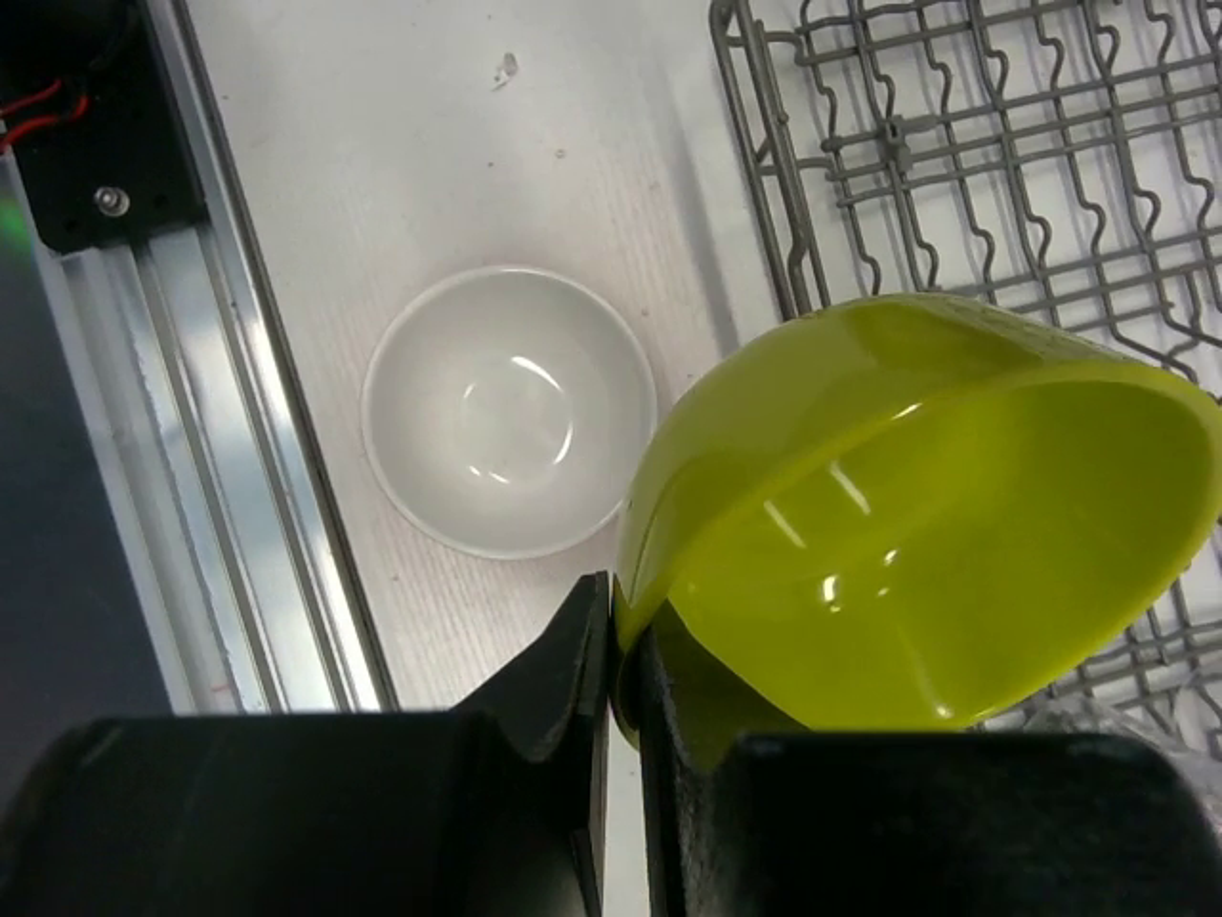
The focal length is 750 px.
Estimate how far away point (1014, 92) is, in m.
0.368
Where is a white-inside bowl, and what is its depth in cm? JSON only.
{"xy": [510, 400], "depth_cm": 34.8}
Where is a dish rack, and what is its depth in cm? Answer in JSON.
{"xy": [1012, 153], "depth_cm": 36.6}
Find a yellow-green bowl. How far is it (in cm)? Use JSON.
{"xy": [913, 501], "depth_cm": 17.6}
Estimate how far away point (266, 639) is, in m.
0.341
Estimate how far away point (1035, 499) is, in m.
0.161
